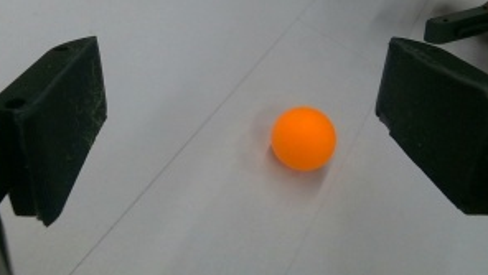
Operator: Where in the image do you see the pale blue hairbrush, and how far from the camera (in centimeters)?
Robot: I can't answer that: there isn't a pale blue hairbrush in the photo.
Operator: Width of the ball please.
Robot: ~3.9 centimeters
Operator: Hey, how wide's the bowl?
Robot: I can't spot any bowl.
